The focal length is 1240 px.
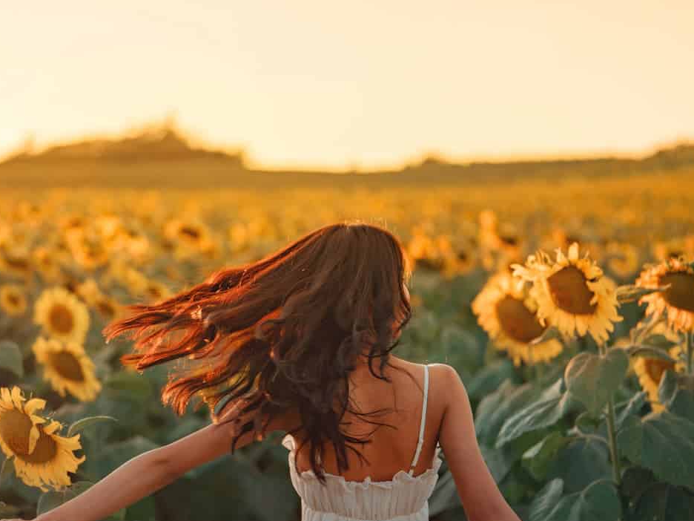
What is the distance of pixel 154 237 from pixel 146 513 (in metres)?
7.39

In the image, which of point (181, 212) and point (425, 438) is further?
point (181, 212)

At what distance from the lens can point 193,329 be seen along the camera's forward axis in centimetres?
295

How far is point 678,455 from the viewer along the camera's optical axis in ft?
10.8

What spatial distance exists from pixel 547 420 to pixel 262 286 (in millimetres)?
1060

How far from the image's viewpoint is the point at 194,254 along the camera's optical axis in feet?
31.6

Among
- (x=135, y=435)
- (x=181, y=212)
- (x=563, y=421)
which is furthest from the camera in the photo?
(x=181, y=212)

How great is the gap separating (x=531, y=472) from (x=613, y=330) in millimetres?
577

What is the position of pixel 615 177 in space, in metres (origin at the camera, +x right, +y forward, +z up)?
(11.22, 52.58, 3.43)

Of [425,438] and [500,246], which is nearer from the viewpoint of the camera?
[425,438]

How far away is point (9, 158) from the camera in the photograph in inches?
2227

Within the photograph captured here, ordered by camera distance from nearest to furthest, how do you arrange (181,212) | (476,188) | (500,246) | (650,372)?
(650,372) → (500,246) → (181,212) → (476,188)

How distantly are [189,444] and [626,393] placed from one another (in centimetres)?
183

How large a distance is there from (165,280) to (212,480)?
3.07 m

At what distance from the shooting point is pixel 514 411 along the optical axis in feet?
13.4

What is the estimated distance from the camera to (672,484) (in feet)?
10.9

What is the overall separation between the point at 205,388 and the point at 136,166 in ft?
177

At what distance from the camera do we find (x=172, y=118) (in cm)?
6194

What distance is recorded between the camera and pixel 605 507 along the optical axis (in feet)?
10.9

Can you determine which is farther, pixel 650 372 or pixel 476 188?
pixel 476 188

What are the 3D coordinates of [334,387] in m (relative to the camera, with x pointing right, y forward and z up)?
(-0.03, 2.66, -0.27)

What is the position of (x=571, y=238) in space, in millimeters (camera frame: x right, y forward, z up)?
(1774, 9924, 170)

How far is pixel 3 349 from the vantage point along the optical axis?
431 cm
